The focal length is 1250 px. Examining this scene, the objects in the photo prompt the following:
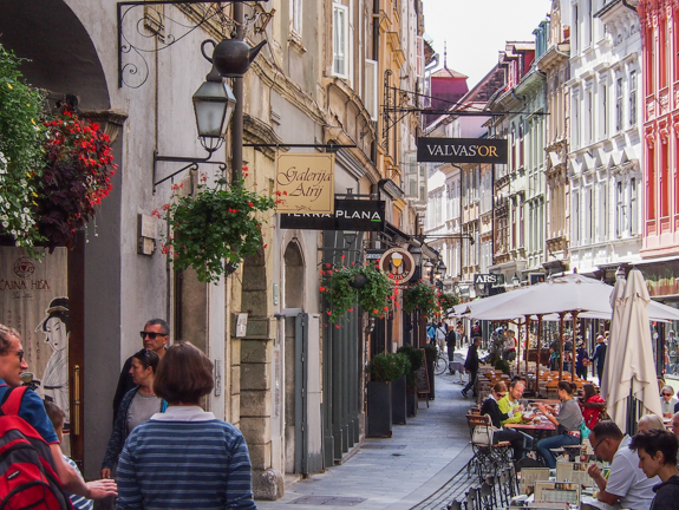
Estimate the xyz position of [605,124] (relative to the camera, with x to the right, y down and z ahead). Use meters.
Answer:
(10.34, -5.08, 48.46)

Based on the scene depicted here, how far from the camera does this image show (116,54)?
9.78m

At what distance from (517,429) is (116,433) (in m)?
10.3

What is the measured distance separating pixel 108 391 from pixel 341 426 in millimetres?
10182

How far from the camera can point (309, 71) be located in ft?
61.3

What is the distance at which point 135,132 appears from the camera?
10.1 m

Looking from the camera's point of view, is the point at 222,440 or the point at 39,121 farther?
the point at 39,121

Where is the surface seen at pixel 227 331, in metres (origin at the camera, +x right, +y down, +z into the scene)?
(-1.18, 0.80, 13.25)

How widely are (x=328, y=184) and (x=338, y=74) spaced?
19.2 feet

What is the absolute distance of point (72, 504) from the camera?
5.48m

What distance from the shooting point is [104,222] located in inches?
381

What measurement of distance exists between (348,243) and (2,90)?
14.4 meters

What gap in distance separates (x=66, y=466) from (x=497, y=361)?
27.2 meters

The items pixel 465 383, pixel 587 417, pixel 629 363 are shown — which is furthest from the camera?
pixel 465 383

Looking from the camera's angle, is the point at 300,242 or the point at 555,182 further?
the point at 555,182

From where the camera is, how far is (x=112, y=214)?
9.68 meters

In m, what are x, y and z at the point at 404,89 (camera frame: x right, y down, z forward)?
(2.17, -5.54, 41.65)

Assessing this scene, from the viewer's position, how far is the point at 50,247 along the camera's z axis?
8333 millimetres

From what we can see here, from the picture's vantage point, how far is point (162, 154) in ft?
35.9

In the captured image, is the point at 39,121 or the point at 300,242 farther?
the point at 300,242

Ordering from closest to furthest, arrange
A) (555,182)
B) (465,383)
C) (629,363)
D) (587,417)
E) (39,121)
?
(39,121), (629,363), (587,417), (465,383), (555,182)

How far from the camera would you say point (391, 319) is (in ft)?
104

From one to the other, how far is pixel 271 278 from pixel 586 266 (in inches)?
1469
